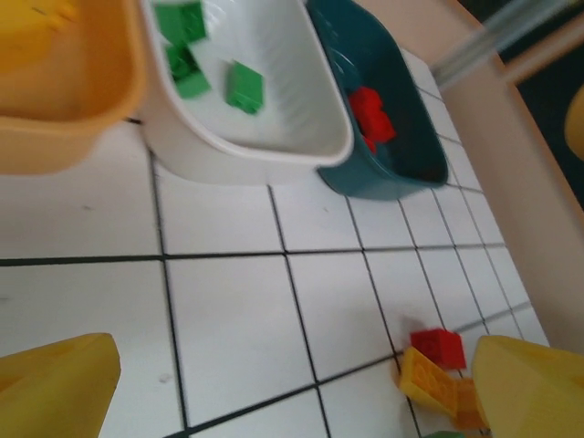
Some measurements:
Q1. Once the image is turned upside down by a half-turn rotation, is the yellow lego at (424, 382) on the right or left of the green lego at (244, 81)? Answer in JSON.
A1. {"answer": "left"}

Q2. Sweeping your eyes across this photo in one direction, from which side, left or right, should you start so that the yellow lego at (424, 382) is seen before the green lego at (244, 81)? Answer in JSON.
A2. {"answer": "right"}

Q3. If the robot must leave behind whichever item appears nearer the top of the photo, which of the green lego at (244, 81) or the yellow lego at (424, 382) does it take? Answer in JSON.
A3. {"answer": "the yellow lego"}

